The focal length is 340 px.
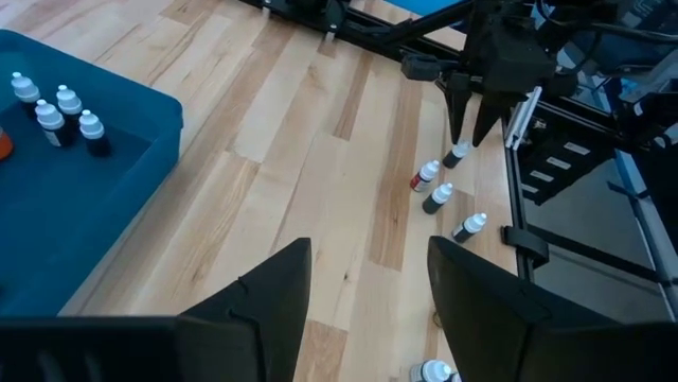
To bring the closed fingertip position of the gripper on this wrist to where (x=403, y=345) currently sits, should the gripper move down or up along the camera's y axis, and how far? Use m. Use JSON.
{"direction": "down", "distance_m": 0.120}

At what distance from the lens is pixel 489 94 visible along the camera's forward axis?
389mm

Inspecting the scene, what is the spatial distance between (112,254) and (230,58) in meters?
0.297

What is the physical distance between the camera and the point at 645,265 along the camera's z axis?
5.797 feet

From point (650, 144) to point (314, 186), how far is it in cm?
62.8

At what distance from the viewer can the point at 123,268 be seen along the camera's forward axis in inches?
11.27

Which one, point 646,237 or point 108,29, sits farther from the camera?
point 646,237

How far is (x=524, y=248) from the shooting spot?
1.352 ft

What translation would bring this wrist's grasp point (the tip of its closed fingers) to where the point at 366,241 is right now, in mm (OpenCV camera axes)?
(16, 31, 257)

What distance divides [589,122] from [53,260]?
0.755 metres

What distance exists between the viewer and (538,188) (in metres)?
0.715

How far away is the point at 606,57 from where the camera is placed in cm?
201.1

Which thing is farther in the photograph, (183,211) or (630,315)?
(630,315)

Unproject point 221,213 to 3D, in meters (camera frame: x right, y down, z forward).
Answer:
(-0.118, 0.019, 0.338)

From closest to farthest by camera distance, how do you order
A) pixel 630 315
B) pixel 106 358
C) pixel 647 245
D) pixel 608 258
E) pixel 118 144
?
pixel 106 358
pixel 118 144
pixel 630 315
pixel 608 258
pixel 647 245

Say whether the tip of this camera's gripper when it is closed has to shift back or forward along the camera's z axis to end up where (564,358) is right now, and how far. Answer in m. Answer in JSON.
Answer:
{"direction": "back", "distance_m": 0.060}

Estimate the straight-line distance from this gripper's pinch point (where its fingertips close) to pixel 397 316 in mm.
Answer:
245

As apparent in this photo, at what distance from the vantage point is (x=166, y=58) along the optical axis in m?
0.434

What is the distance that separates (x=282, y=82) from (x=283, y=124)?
3.10 inches

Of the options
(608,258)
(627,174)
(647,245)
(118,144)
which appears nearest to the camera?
(118,144)

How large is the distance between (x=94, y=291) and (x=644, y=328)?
335mm

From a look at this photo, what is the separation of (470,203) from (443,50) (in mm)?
304

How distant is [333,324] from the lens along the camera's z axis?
30.9cm

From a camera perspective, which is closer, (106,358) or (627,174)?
(106,358)

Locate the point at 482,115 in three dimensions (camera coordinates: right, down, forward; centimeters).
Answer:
(17.0, -9.5, 41.1)

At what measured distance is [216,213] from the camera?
33.6 cm

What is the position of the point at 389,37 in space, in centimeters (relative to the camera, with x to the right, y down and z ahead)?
(7.8, -25.2, 55.2)
